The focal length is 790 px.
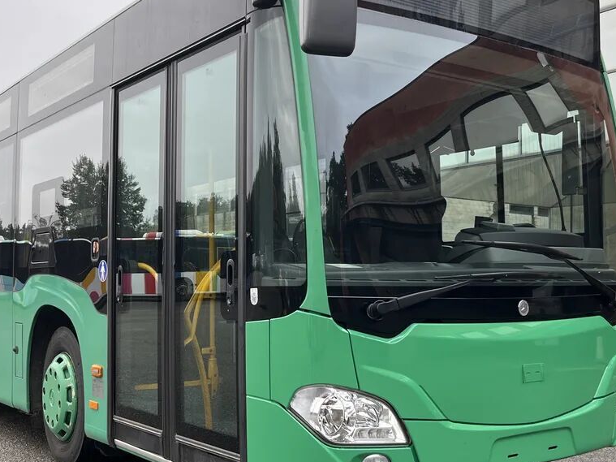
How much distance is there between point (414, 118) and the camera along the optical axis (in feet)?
11.5

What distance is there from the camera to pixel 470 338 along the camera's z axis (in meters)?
3.38

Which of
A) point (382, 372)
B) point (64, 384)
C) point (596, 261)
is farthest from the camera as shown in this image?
point (64, 384)

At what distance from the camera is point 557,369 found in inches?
145

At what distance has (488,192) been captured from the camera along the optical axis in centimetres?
372

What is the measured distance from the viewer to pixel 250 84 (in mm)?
3457

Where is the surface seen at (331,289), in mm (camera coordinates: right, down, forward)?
(92, 232, 3139)

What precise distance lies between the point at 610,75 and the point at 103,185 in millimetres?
12572

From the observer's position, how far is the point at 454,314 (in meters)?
3.36

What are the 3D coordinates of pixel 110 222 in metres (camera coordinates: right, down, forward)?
(-1.16, -0.05, 4.55)

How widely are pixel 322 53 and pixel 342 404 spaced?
1367 millimetres

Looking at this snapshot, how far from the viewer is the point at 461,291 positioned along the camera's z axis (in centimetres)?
339

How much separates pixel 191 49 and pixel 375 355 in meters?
1.85

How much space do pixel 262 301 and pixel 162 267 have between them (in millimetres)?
968

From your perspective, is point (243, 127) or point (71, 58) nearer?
point (243, 127)

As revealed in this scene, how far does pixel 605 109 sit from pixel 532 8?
0.74 m

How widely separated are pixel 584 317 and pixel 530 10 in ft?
5.15

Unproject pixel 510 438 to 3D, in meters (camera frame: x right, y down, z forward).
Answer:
(0.87, 0.90, 3.47)

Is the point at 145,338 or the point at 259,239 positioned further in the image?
the point at 145,338

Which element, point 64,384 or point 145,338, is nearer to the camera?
point 145,338

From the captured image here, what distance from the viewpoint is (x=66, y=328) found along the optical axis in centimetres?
510

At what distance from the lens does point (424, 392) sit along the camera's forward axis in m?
3.24

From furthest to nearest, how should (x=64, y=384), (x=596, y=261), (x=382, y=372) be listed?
1. (x=64, y=384)
2. (x=596, y=261)
3. (x=382, y=372)
